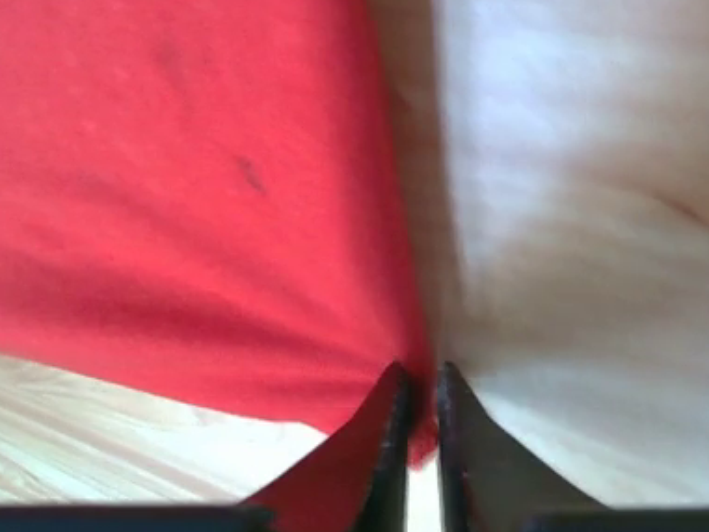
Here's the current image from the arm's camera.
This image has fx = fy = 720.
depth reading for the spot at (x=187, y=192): 15.6 cm
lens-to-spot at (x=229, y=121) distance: 14.0 cm
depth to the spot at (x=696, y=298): 11.4 cm
